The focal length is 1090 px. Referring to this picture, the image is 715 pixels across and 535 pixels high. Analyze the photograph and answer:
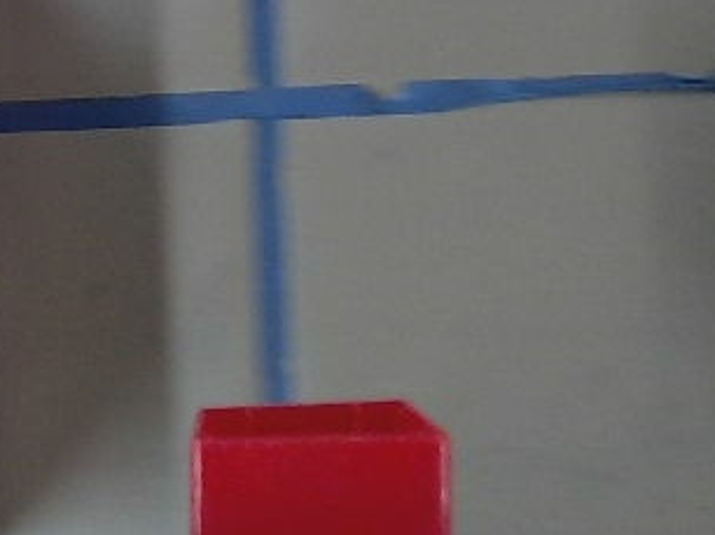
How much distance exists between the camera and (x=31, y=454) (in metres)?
0.335

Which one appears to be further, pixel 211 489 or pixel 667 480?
pixel 667 480

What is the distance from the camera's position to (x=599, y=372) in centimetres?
32.4

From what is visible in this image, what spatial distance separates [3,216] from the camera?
13.22 inches

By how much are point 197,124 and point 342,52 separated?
5.0 cm

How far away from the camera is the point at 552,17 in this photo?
1.072 ft

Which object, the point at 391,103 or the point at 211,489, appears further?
the point at 391,103

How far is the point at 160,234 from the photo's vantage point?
0.333m

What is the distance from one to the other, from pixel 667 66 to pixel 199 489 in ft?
0.777

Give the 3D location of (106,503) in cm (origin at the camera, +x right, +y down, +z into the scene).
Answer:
(-7.8, 7.3, 33.3)

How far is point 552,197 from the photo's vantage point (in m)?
0.326

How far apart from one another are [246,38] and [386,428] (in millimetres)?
218

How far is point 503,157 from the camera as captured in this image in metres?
0.327

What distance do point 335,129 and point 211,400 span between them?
9.1 cm

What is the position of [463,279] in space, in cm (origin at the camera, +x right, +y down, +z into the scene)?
(3.1, 0.3, 32.7)

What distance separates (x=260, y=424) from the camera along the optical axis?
140 mm

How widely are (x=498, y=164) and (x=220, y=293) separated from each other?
3.61 inches

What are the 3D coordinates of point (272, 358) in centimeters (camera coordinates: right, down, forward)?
(-2.6, 2.8, 33.0)

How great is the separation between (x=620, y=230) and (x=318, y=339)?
93 mm

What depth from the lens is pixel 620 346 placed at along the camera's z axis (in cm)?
32.4

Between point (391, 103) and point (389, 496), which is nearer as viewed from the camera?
point (389, 496)
